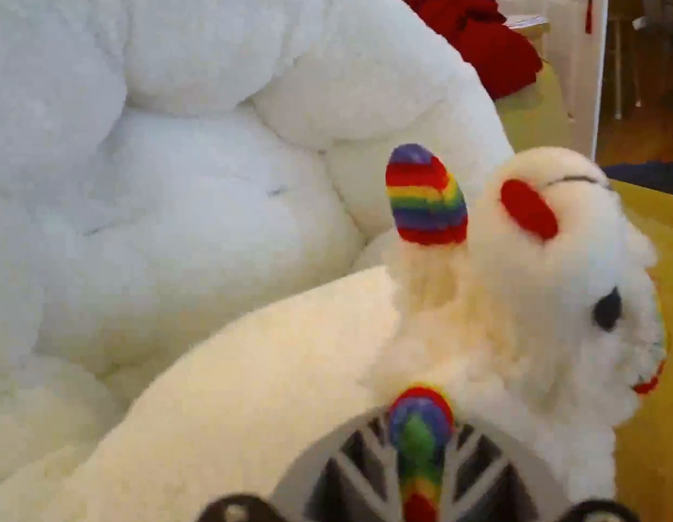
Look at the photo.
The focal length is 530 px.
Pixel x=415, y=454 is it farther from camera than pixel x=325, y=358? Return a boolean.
False
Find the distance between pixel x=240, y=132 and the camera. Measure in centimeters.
Roughly 45.7 centimeters from the viewpoint.
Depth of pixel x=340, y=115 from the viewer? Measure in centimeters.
It's roughly 44.3 centimeters from the lens.
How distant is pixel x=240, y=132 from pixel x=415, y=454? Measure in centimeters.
It's about 39.6 centimeters.
